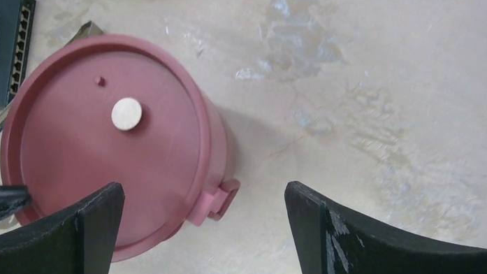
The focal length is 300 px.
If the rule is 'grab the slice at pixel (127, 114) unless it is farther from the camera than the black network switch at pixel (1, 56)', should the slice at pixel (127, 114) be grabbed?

yes

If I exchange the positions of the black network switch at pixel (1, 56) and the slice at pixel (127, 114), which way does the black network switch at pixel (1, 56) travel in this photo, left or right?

right

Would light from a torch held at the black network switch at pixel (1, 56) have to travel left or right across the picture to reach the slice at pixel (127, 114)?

right

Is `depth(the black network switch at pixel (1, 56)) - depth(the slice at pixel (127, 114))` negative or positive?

positive

